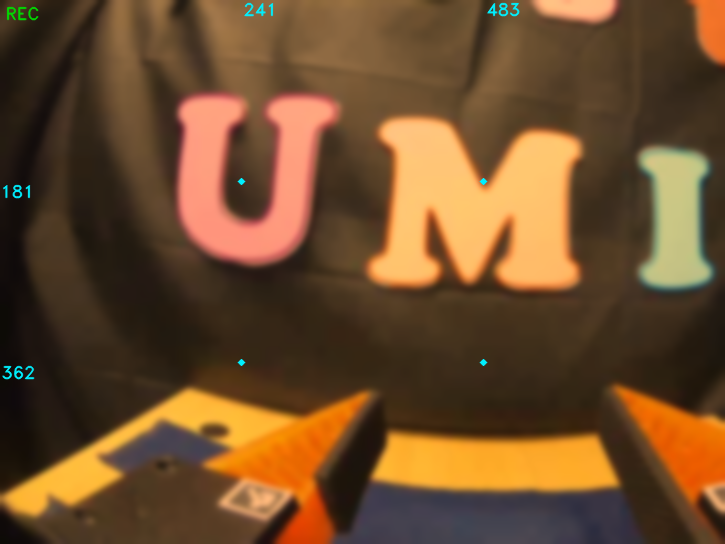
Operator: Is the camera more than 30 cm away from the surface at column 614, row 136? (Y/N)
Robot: Y
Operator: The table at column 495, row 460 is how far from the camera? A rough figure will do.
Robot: Estimated at 61 cm.
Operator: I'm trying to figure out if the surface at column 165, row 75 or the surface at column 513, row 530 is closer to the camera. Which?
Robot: That's the surface at column 513, row 530.
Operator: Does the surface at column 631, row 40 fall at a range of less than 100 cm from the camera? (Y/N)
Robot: Y
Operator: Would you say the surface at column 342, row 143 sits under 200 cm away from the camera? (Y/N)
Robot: Y
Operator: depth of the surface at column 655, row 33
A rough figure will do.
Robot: That's 59 cm.
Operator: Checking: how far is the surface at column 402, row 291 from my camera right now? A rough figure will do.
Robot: The depth is 70 cm.
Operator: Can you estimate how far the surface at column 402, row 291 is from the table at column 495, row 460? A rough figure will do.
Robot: Estimated: 36 cm.
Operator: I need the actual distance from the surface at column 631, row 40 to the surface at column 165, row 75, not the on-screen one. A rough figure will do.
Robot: It's about 99 cm.
